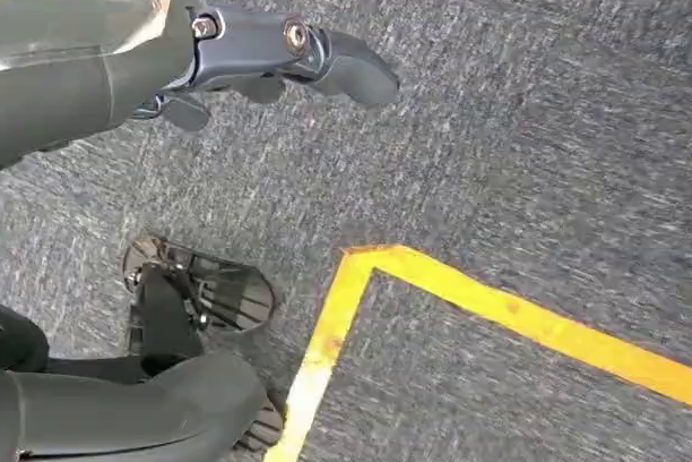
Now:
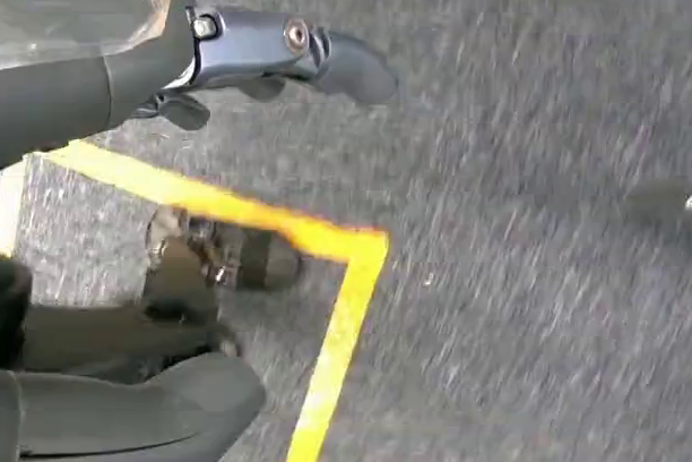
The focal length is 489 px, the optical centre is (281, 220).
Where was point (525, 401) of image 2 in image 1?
out of view
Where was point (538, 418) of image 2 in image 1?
out of view
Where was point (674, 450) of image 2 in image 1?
out of view
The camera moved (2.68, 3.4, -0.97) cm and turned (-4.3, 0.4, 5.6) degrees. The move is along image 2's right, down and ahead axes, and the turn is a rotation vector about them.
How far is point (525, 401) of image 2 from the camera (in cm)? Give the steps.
In image 1: out of view, so can't triangulate
Depth: about 51.1 cm
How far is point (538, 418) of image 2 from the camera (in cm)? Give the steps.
In image 1: out of view, so can't triangulate
Depth: about 51.0 cm
